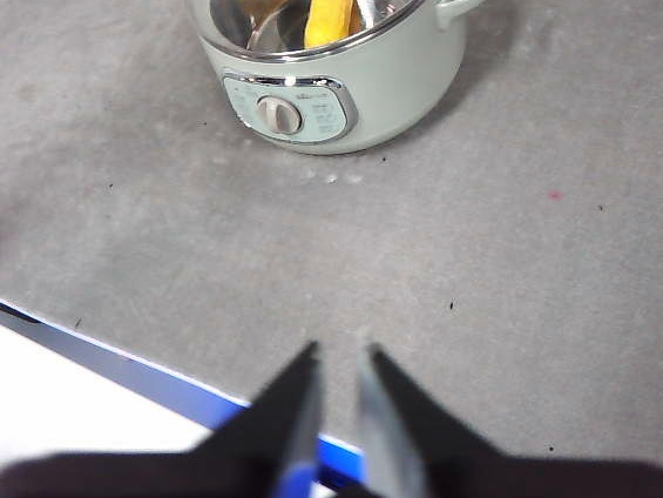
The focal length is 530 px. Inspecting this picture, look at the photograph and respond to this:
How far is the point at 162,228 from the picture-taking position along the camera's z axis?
53.7cm

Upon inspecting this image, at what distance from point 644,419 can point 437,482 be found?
14.06 inches

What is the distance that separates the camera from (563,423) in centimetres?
36.5

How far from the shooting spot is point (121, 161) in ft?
1.954

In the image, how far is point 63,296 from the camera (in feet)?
1.725

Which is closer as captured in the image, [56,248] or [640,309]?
[640,309]

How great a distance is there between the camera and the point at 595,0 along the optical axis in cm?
53.4

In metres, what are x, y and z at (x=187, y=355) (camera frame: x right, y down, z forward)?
(-0.125, 0.092, 0.464)

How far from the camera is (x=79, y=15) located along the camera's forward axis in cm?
75.0

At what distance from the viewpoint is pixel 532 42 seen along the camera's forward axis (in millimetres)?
530

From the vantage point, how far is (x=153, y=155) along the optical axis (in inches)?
23.15

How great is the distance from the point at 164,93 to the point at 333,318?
0.362 m

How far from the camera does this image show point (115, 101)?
644mm

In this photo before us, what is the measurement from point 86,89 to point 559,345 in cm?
61.1

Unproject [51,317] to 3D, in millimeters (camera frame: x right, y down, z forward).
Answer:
(-268, 66, 518)

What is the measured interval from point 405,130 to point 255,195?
0.162 meters

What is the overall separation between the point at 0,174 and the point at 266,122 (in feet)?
1.212

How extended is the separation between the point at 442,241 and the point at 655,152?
0.633 feet

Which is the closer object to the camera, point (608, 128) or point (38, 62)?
point (608, 128)

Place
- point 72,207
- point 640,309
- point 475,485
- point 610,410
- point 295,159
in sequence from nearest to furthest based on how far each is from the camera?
1. point 475,485
2. point 610,410
3. point 640,309
4. point 295,159
5. point 72,207

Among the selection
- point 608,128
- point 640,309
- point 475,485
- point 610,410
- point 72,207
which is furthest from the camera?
point 72,207

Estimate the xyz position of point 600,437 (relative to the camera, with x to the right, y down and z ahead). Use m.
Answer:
(0.182, 0.128, 0.355)

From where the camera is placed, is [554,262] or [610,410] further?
[554,262]
